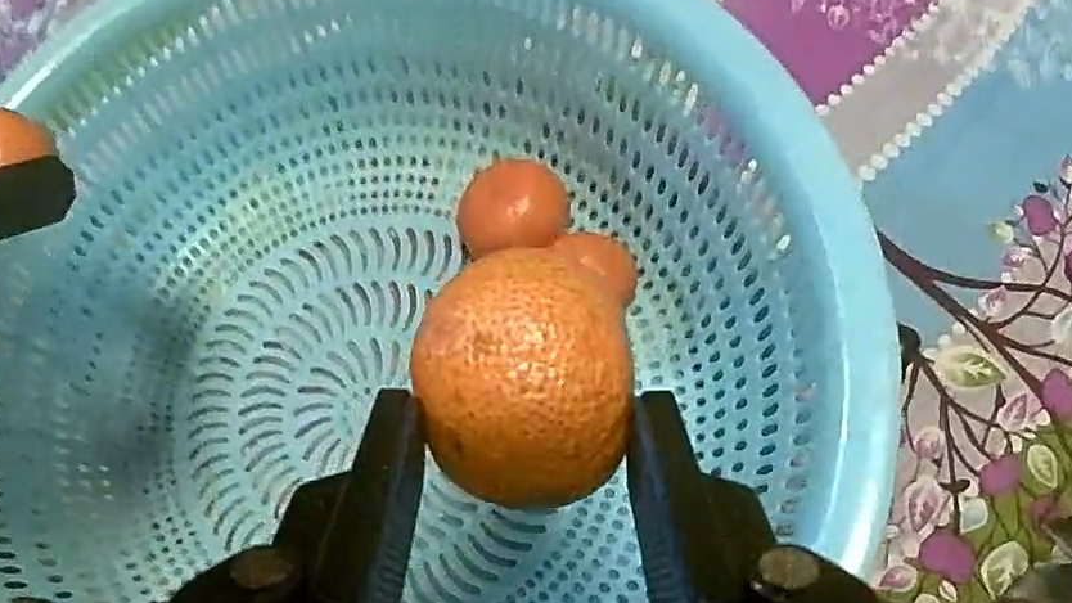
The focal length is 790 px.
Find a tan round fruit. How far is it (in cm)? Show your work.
Position in the image: (522, 361)
Edges: (521, 250), (521, 508)
Span in the image = 508 − 250 = 258 px
Actual span ≈ 4.0 cm
Distance from the camera = focal length × actual span / span in the image = 790 × 4.0 / 258 = 12.2 cm
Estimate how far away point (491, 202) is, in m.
0.31
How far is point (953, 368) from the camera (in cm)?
27.9
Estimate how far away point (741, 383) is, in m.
0.26
